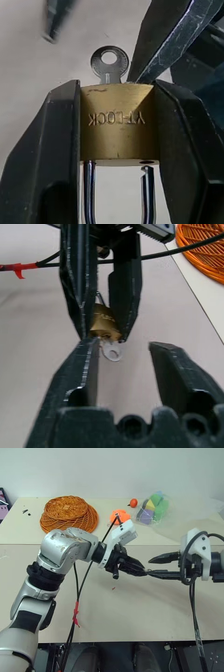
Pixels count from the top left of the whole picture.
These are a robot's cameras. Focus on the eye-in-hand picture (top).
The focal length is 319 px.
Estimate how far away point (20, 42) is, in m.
0.289
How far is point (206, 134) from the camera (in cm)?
7.1
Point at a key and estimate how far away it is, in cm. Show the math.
Position in the image: (110, 60)
Edges: (91, 65), (128, 65)
Span in the image = 128 − 91 = 37 px
True span ≈ 1.3 cm
Depth = focal length × true span / span in the image = 319 × 1.3 / 37 = 11.2 cm
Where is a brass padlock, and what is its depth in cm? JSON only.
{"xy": [119, 122], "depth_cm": 9.3}
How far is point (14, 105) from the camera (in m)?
0.249
